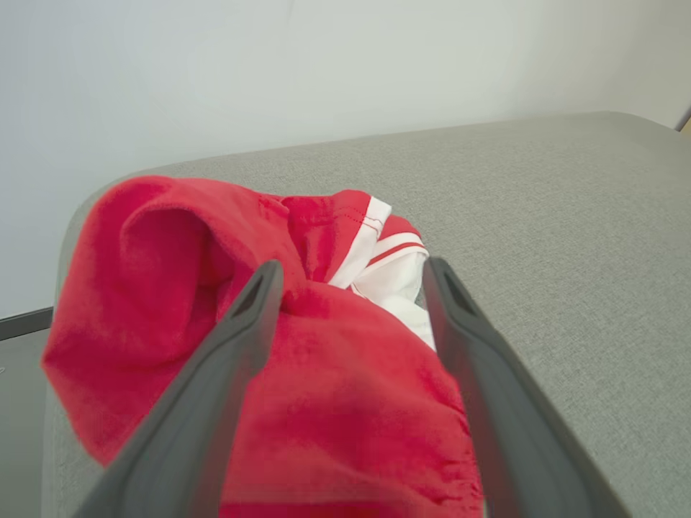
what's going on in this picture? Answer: a crumpled red and white piece of fabric, likely clothing, lies on a grey surface in front of a pale wall, with dark gripper fingers in the foreground.
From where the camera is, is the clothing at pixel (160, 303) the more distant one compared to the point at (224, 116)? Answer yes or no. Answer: No.
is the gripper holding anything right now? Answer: doesn't look like it, the jaws are open
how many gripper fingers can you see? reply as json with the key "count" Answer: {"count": 2}
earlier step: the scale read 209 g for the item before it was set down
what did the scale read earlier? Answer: 209 g
